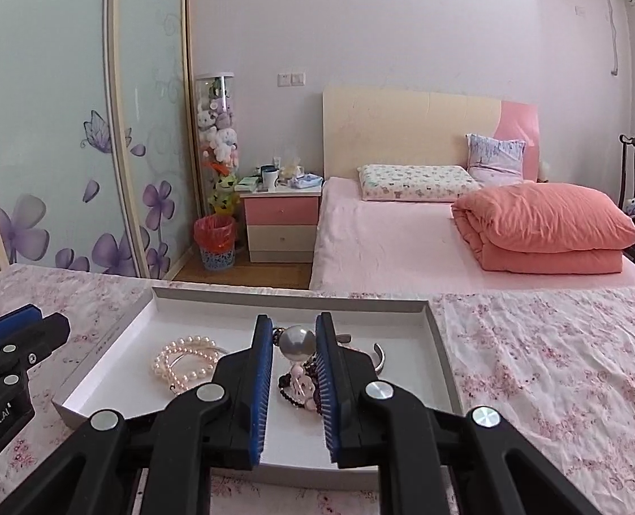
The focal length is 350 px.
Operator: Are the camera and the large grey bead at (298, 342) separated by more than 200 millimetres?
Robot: No.
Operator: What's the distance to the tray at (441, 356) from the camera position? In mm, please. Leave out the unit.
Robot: 295
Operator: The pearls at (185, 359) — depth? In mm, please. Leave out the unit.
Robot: 325
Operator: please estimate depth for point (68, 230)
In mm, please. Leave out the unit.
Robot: 1104
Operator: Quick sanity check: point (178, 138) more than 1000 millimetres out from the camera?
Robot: Yes.
